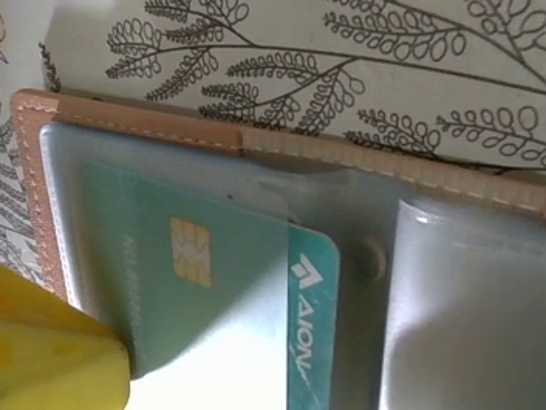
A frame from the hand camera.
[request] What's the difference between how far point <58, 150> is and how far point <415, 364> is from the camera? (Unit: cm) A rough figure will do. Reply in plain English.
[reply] 3 cm.
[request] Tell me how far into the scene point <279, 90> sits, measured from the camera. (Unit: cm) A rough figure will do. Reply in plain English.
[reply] Depth: 9 cm.
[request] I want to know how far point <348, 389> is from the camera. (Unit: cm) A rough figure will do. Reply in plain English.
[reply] The depth is 9 cm.
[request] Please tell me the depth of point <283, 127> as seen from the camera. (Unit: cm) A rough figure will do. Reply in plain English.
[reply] Looks like 9 cm.
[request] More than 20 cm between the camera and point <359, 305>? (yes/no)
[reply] no
